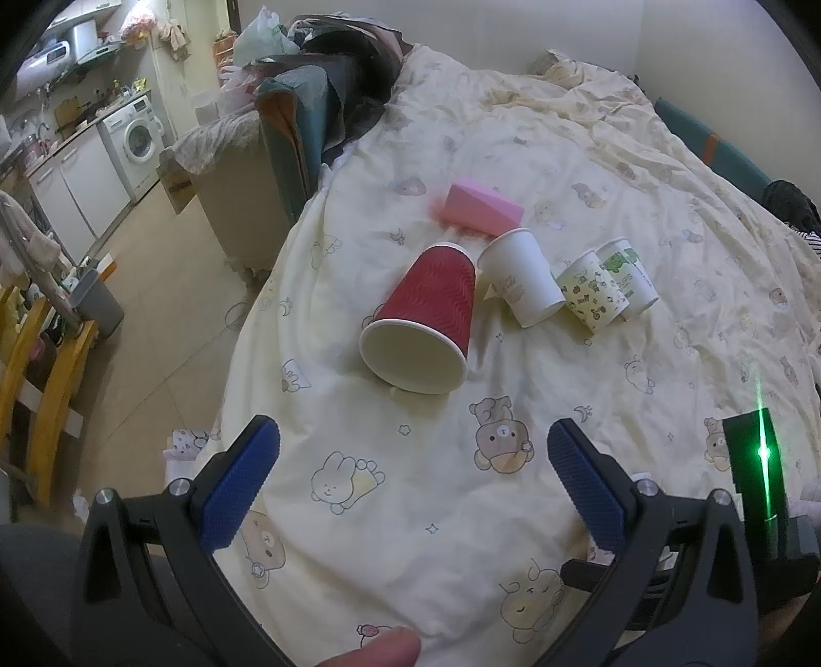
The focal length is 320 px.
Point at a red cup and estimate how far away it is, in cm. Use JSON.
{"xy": [414, 344], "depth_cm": 22.5}
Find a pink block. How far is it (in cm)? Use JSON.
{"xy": [474, 207], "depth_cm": 36.4}
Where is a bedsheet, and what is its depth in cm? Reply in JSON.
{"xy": [380, 522], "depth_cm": 19.0}
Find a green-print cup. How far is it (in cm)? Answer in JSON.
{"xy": [622, 262], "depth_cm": 29.4}
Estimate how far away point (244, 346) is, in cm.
27.9
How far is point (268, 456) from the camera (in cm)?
9.7
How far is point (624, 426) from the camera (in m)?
0.244
